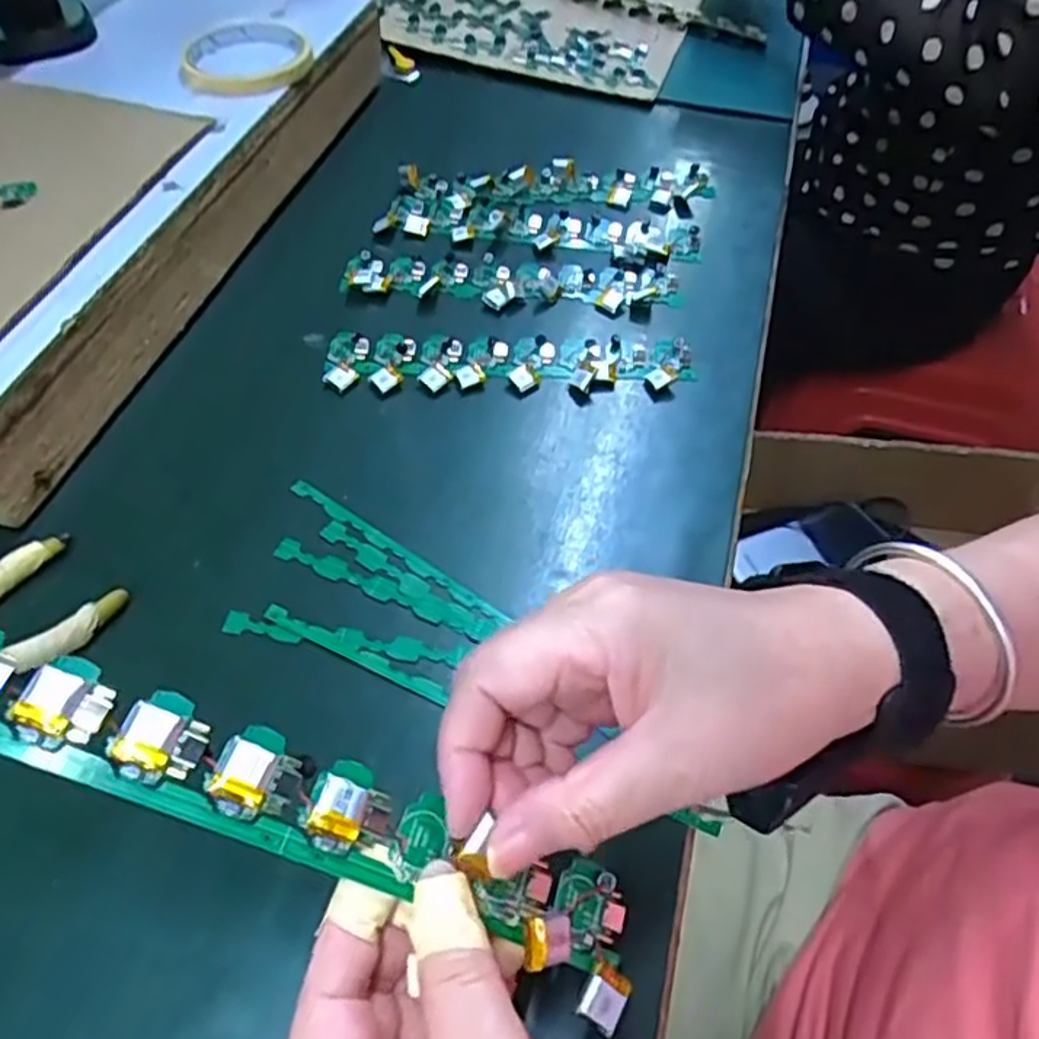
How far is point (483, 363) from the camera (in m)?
0.48
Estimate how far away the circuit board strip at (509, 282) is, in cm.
53.2
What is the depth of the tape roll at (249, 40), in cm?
56.2
